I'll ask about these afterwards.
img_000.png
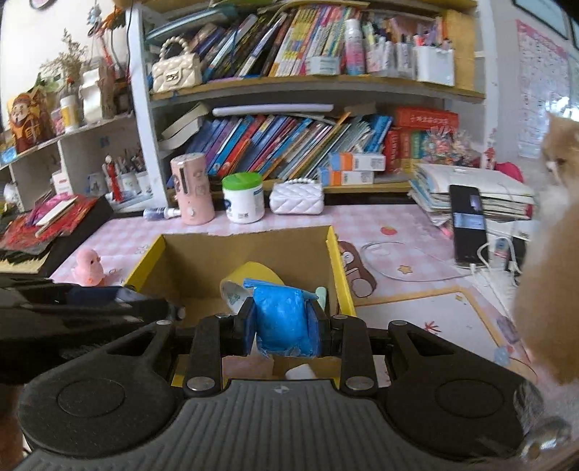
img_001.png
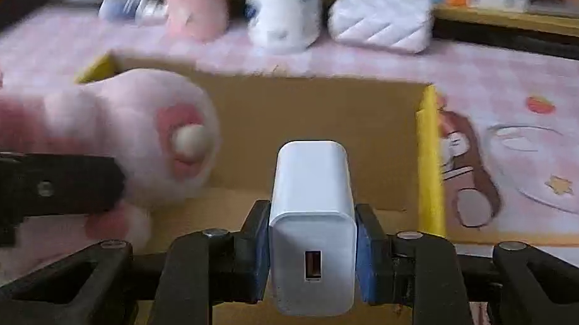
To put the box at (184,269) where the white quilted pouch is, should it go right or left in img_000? right
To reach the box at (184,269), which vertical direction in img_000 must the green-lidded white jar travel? down
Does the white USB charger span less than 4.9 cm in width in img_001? yes
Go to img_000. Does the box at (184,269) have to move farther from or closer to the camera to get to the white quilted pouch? farther
